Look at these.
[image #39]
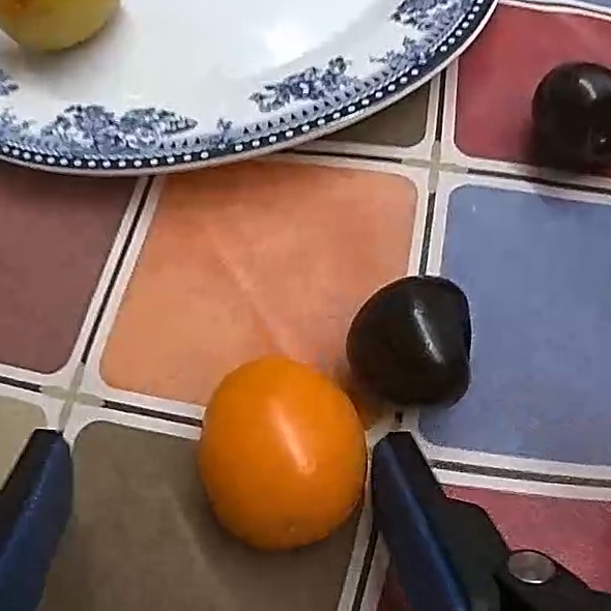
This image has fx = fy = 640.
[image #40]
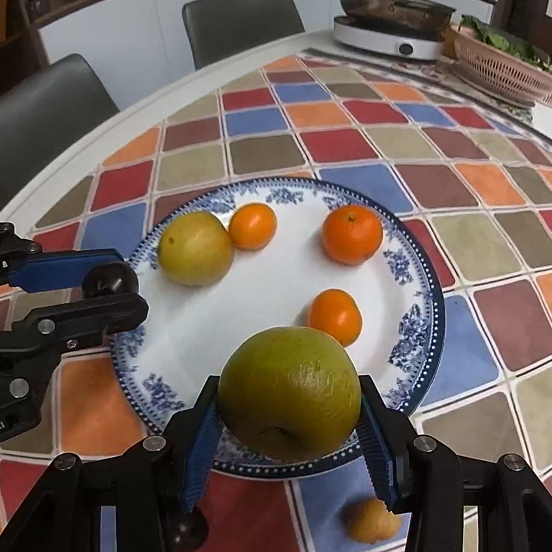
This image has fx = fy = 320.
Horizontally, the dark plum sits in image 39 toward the right.
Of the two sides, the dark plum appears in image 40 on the left.
